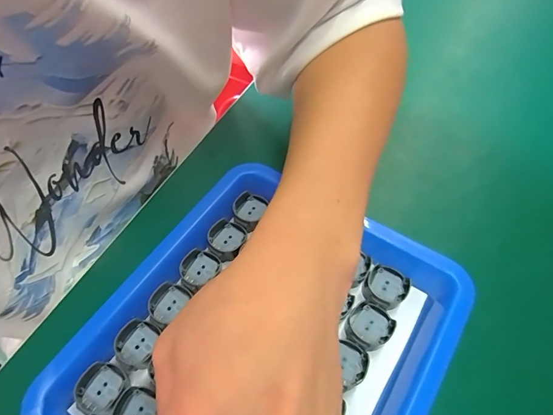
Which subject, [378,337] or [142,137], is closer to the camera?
[378,337]

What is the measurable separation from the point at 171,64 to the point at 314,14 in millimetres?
97

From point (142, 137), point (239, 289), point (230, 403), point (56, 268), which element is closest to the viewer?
point (230, 403)

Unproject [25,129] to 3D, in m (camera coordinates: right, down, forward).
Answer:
(-0.147, -0.046, 0.202)

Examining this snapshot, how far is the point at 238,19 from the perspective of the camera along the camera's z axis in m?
0.27

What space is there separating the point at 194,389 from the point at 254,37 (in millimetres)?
261

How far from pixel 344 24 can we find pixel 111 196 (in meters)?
0.20

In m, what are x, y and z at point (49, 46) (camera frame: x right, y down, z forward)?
(-0.116, -0.081, 0.179)

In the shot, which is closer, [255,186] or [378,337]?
[378,337]

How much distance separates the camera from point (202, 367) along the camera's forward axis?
0.418 feet

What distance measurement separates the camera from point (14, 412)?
19.4 cm

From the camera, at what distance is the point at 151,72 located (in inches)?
9.41

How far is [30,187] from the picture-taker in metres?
0.22

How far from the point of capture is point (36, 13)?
0.16m

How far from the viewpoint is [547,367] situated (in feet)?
0.79

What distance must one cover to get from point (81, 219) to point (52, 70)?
0.350ft

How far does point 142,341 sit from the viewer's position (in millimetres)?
207

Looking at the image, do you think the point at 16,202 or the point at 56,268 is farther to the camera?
the point at 56,268

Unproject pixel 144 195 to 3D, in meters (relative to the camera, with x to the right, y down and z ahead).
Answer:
(-0.111, -0.010, 0.297)

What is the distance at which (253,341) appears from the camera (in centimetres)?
13.4

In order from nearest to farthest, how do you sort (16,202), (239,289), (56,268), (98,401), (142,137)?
1. (239,289)
2. (98,401)
3. (16,202)
4. (56,268)
5. (142,137)

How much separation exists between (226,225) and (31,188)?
13.0cm

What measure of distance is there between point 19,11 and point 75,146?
93 millimetres
